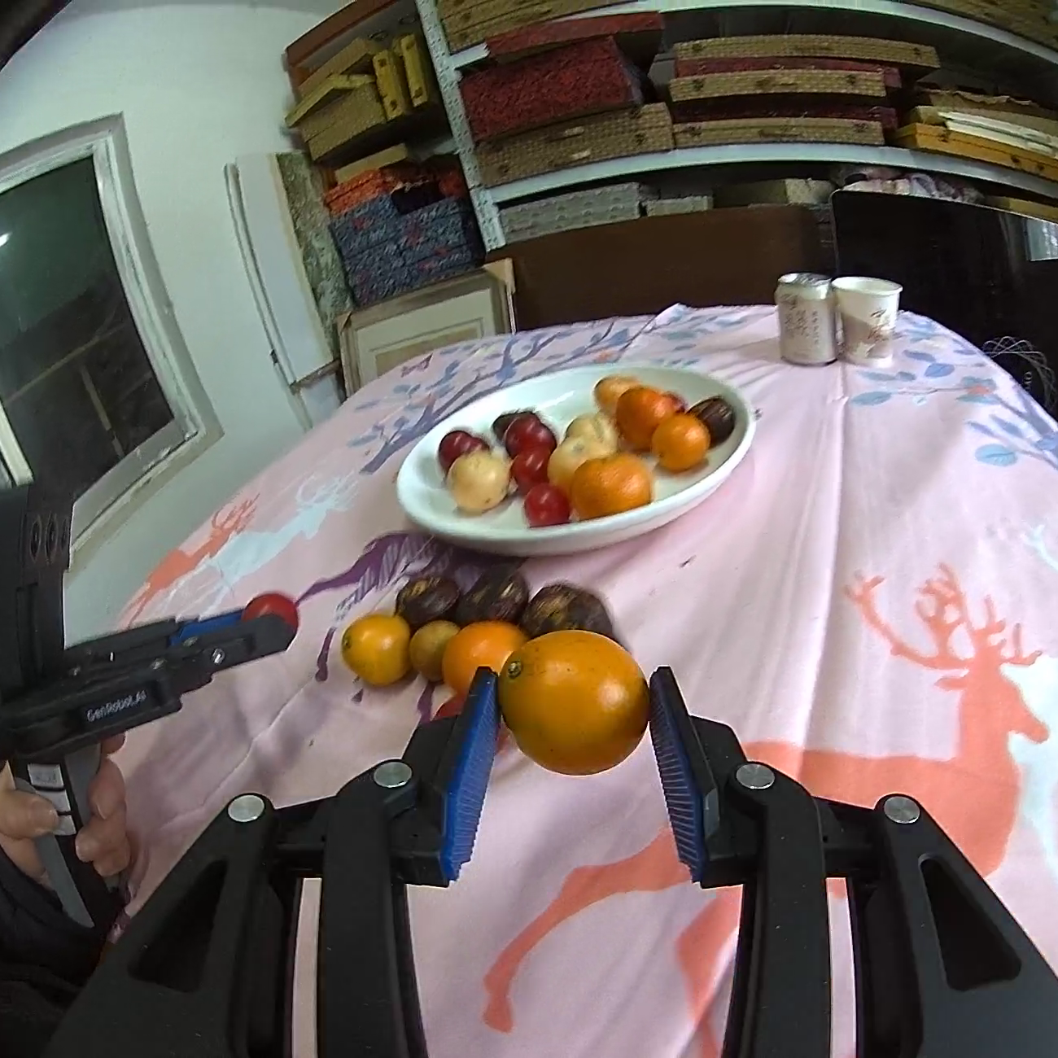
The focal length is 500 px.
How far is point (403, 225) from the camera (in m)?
1.29
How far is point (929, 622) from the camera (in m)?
0.18
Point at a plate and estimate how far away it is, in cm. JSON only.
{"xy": [561, 395], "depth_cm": 44.3}
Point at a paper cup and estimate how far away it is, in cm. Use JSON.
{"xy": [864, 303], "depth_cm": 38.0}
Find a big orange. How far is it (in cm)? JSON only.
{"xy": [611, 483], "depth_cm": 26.2}
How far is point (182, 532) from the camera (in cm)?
106.0
